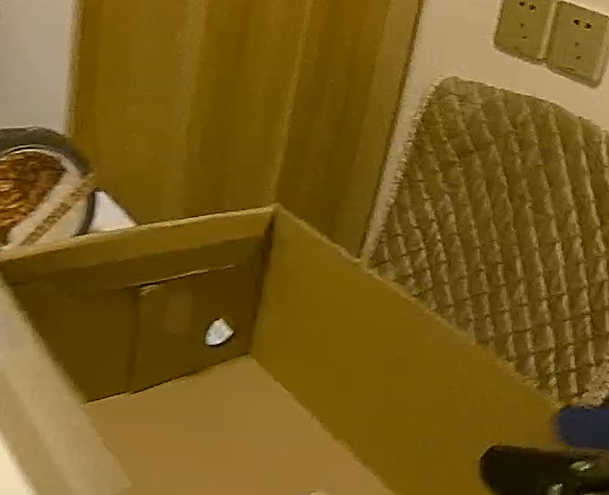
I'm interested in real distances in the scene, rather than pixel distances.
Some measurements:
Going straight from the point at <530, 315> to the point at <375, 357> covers four hundred twenty-six millimetres.
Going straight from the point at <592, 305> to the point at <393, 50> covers four hundred sixty-five millimetres.
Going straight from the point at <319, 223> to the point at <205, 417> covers six hundred six millimetres.
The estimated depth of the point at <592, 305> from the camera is seven hundred twenty-eight millimetres.
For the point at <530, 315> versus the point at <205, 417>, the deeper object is the point at <530, 315>.
